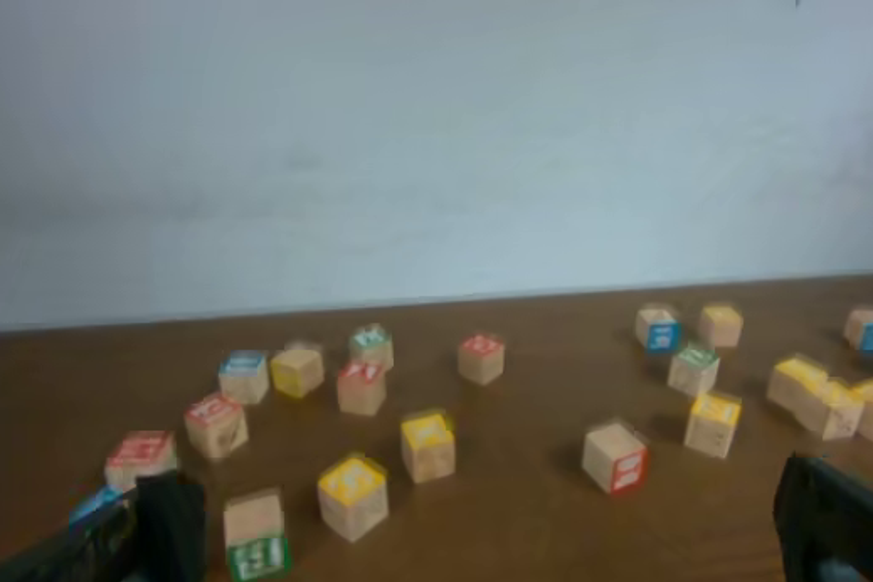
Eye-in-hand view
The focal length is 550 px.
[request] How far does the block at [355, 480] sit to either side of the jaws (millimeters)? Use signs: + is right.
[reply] -72
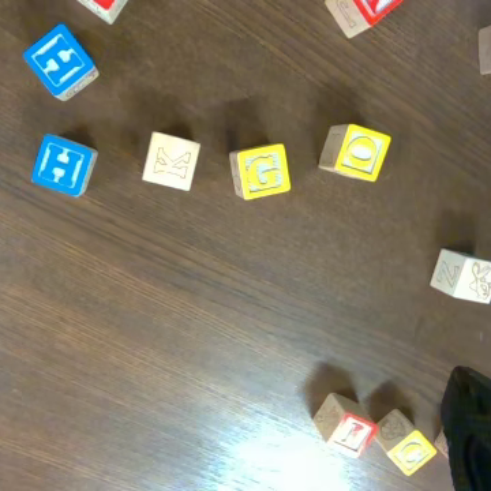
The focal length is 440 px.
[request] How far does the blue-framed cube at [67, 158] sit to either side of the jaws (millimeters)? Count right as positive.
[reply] -78
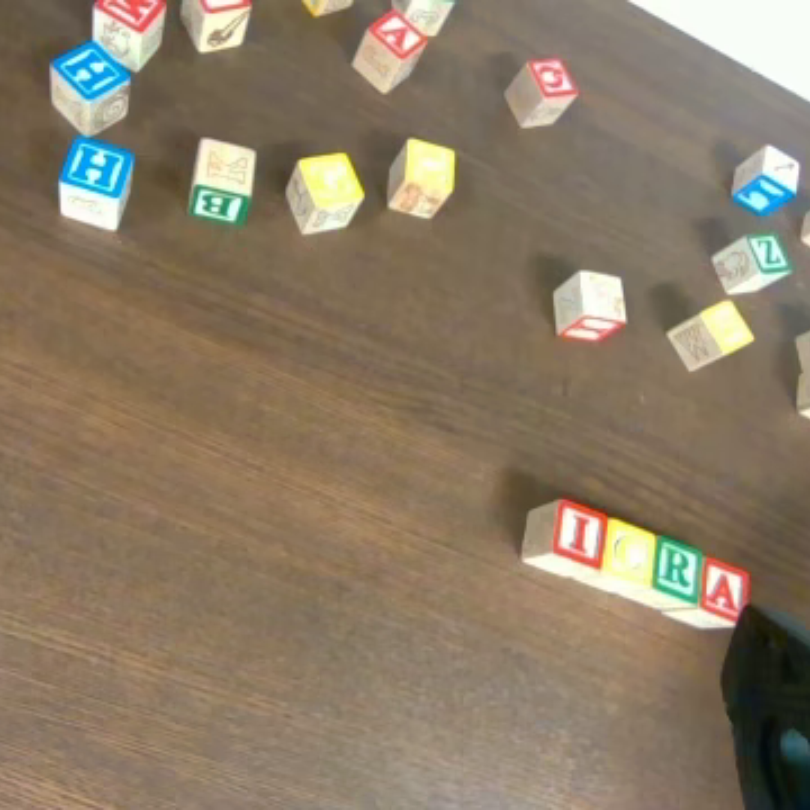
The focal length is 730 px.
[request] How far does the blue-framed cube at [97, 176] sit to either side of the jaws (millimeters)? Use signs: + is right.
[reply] -111
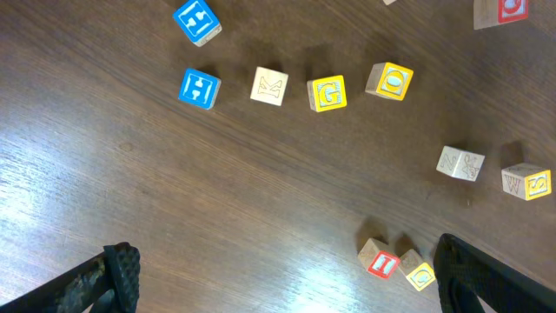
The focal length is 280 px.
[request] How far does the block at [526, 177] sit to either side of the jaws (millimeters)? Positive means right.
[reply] 278
